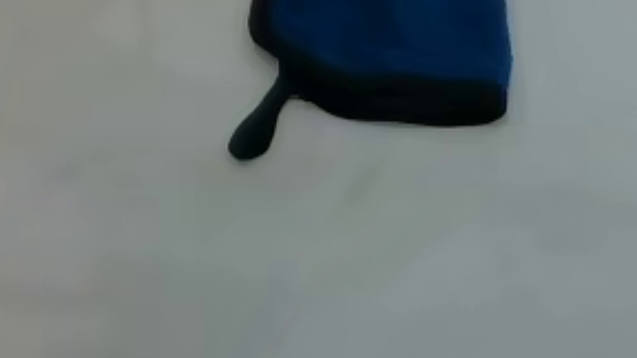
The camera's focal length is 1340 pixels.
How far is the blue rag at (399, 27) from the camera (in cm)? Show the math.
True span ≈ 11.1 cm
Edge pixels: (250, 20), (506, 33)
Span in pixels = √((506 − 250)² + (33 − 20)²) = 256 px
Depth = focal length × true span / span in pixels = 1340 × 11.1 / 256 = 58.1 cm
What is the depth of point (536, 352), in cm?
51.6
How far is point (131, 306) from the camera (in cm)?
52.5
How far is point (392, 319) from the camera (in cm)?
52.3
